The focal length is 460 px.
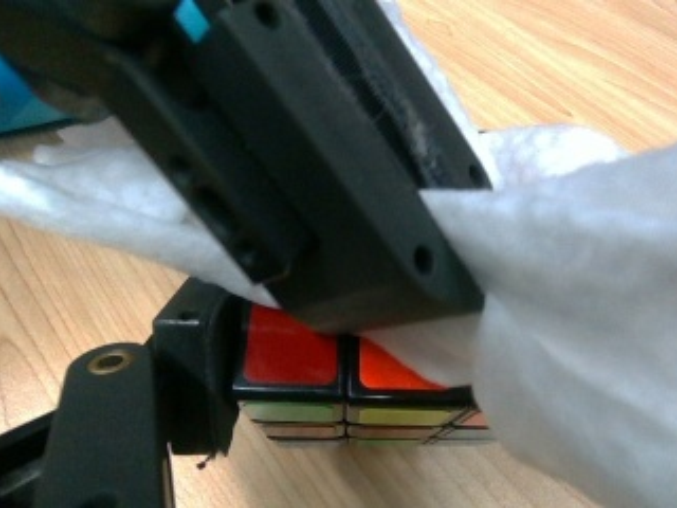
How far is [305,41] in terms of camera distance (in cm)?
3.7

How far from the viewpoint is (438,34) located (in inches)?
11.38

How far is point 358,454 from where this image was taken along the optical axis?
149 millimetres

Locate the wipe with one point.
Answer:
[637,265]

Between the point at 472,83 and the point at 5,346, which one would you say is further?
the point at 472,83

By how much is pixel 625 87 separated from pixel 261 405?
0.299 metres

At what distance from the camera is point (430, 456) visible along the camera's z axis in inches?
5.91

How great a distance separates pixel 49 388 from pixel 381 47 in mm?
162

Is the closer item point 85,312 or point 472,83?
point 85,312

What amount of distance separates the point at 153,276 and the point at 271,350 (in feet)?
0.411

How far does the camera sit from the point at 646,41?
0.303 metres

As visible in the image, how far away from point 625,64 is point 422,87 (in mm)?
311

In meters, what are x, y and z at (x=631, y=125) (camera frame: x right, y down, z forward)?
(0.163, -0.071, 0.252)

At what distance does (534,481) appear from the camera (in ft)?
0.485

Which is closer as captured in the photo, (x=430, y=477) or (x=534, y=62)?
(x=430, y=477)

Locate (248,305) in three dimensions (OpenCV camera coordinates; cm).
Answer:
(-1.4, 0.8, 7.4)

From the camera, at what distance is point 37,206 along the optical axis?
0.210 ft

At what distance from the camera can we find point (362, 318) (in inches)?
1.99
